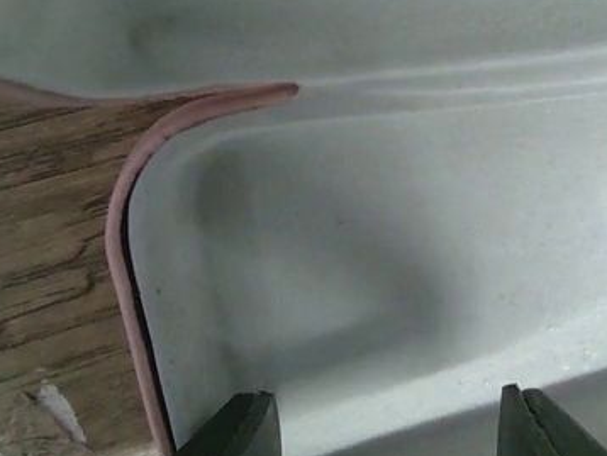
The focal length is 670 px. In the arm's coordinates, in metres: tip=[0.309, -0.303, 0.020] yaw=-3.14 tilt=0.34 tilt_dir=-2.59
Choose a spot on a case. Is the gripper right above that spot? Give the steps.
Case: at (551, 55)
Going straight down, the gripper lands at: (375, 399)
Gap right in the picture: about 0.028 m
Gap up in the picture: about 0.051 m
Picture right, in the arm's axes = (cos(yaw), sin(yaw)) = (cos(-3.14), sin(-3.14)) = (-1.000, -0.002)
Picture up, in the arm's axes = (-sin(yaw), cos(yaw)) = (0.002, -1.000)
Move = gap right * picture right + gap up * picture up = 0.028 * (-1.000, -0.002) + 0.051 * (0.002, -1.000) = (-0.028, -0.051) m
New position = tip + move = (0.309, -0.303) + (-0.028, -0.051) = (0.281, -0.354) m
Distance to move = sqrt((-0.028)^2 + (-0.051)^2) = 0.058 m
Lined up (within 0.02 m)? 0.058 >= 0.02, so no
